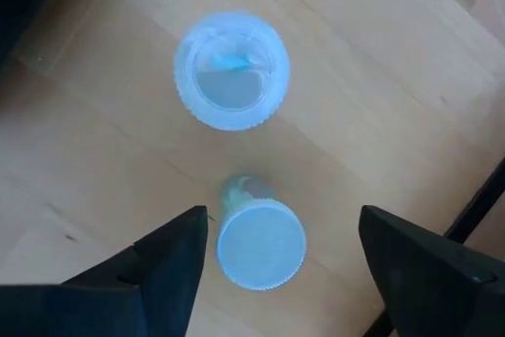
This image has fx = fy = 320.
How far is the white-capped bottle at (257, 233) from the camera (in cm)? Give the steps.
Real size ≈ 2.6 cm
Opposite edges: (219, 229), (306, 240)
Apparent size = √((306 − 219)² + (240 − 229)²) = 88 px
Depth = focal length × real size / apparent size = 320 × 2.6 / 88 = 9.5 cm
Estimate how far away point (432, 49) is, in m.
0.151
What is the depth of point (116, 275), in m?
0.059
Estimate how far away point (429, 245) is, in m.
0.072
